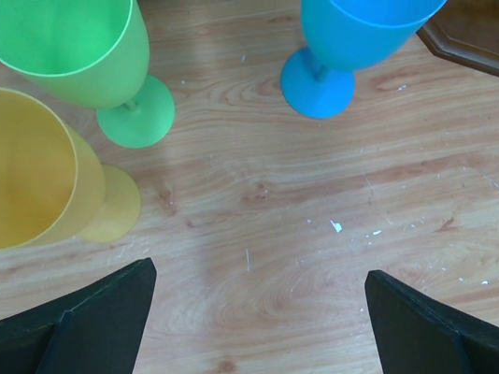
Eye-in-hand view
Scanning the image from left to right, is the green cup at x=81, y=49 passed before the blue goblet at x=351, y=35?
Yes.
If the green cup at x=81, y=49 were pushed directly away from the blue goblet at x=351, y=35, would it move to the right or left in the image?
Left.
